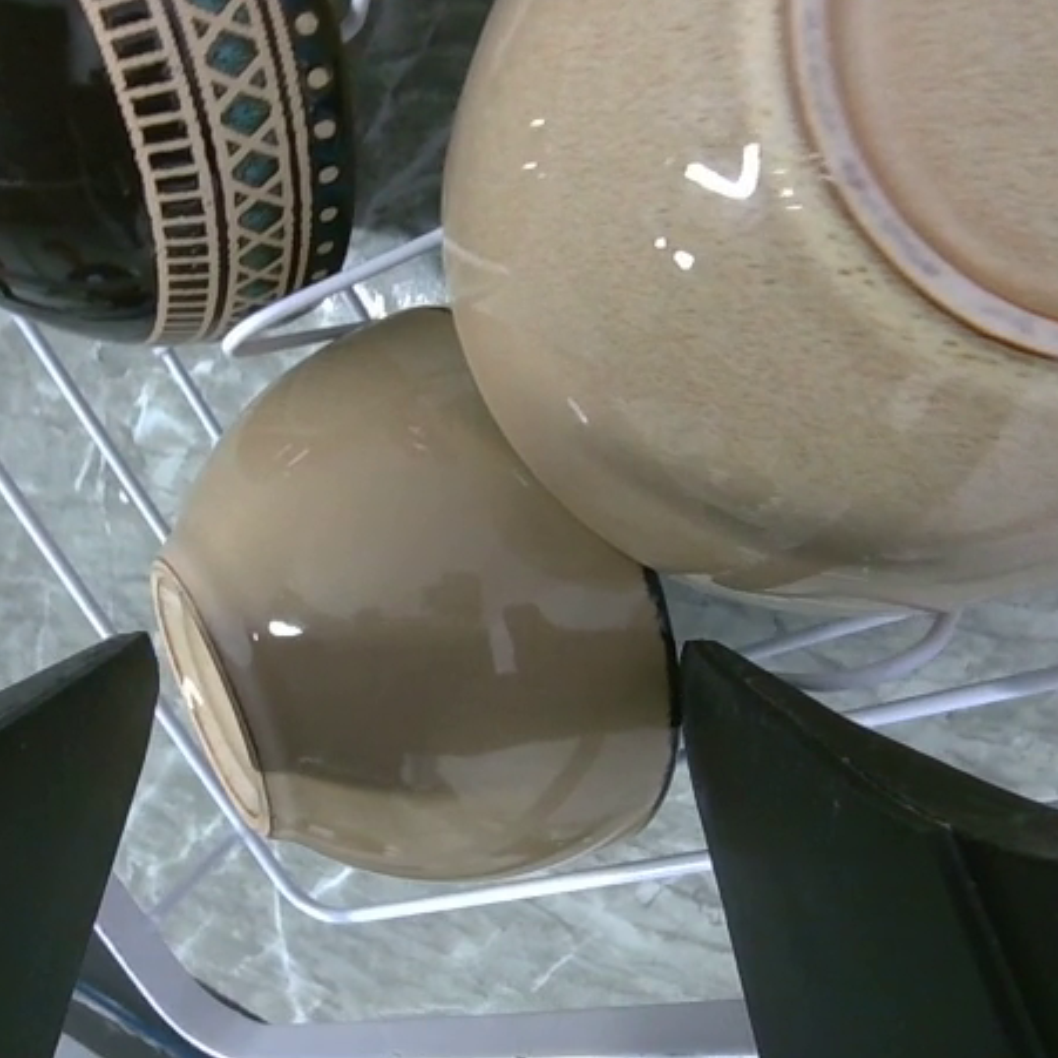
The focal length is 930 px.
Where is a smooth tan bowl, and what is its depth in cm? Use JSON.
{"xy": [423, 669], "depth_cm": 14.0}
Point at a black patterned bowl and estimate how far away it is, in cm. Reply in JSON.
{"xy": [111, 158], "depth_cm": 13.4}
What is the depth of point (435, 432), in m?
0.141
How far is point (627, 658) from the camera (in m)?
0.141
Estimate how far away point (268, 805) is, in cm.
15.4
